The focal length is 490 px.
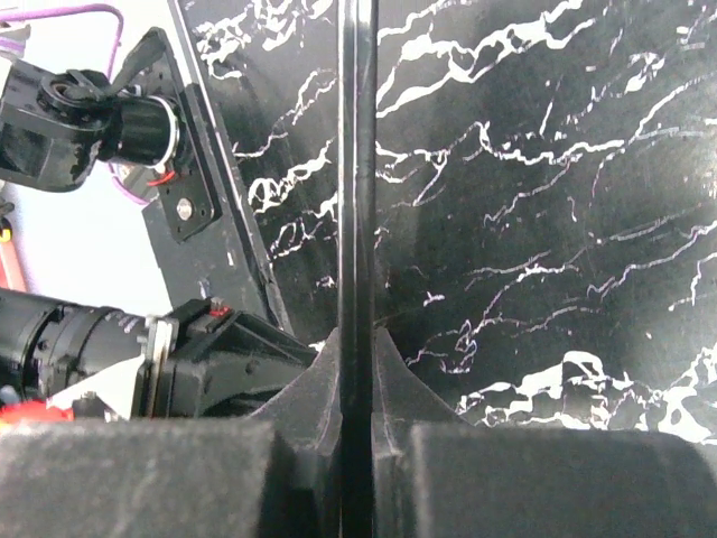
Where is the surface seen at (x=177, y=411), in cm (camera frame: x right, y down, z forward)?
(-7.9, 6.2, 21.2)

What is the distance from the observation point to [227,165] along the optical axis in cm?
42.4

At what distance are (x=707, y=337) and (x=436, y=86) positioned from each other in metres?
0.204

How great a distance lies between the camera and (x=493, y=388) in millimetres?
300

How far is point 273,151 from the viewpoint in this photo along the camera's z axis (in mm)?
392

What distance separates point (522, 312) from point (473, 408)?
0.072 meters

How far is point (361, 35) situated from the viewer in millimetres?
65

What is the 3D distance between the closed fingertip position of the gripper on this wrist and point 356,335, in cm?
7.2

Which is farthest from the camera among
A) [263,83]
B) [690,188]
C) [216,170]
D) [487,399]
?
[216,170]

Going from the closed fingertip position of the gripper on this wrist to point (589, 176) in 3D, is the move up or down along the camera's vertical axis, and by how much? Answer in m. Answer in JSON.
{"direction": "up", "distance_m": 0.069}

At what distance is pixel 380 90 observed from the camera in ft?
1.077

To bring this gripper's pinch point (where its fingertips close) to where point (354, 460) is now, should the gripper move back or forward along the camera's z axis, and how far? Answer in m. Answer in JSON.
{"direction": "back", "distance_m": 0.066}

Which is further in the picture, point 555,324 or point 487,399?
point 487,399

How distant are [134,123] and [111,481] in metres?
0.445

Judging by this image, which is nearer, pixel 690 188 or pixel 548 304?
pixel 690 188

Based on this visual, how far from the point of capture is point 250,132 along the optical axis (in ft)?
1.327

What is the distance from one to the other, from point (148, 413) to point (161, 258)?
0.313 meters

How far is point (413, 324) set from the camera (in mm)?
330

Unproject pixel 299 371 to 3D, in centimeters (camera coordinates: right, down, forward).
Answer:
(-3.3, 5.7, 27.0)

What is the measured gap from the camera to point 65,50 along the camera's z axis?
0.574 m

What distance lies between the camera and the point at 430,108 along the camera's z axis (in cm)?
30.8

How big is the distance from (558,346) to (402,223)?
125 millimetres

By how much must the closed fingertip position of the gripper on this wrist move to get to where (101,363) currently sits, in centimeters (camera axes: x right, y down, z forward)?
(-11.6, 2.6, 8.0)

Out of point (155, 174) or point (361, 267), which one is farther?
point (155, 174)

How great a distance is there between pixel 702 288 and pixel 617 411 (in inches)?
3.07

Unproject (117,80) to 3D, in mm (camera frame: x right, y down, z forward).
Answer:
(-238, -186, 480)

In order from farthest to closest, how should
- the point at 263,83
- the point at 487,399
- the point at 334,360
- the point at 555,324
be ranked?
the point at 263,83 > the point at 487,399 > the point at 555,324 > the point at 334,360
